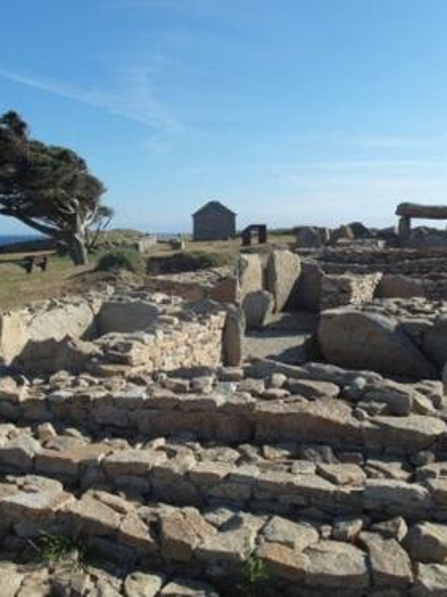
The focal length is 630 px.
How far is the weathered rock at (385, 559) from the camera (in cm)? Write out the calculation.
Opposite edges: (377, 533), (395, 587)
True size ≈ 30.9 cm
Apparent size = √((395 - 377)² + (587 - 533)²) = 57 px
Distance from the camera = focal length · true size / apparent size = 630 · 30.9 / 57 = 341.5 cm
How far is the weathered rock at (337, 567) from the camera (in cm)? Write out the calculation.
Opposite edges: (305, 568), (368, 568)
True size ≈ 34.1 cm
Apparent size = 368 - 305 = 63 px
Distance from the camera = focal length · true size / apparent size = 630 · 34.1 / 63 = 341.0 cm
